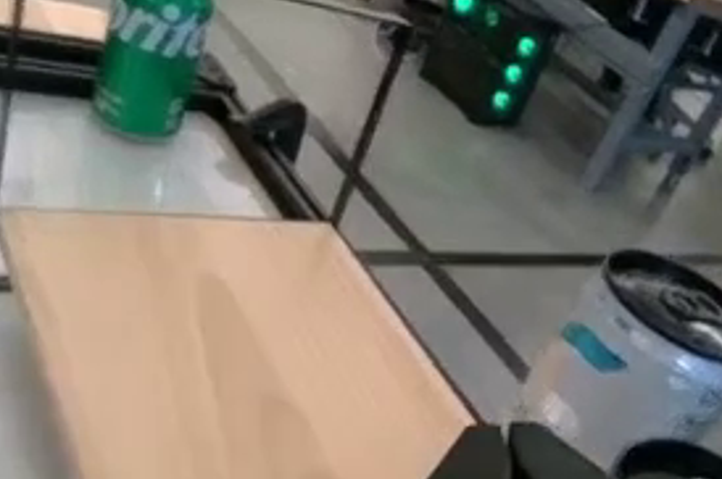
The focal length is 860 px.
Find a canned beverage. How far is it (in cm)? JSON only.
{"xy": [162, 1], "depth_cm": 56.8}
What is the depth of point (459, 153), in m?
3.178
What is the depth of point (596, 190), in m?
3.407
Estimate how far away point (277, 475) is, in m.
0.359
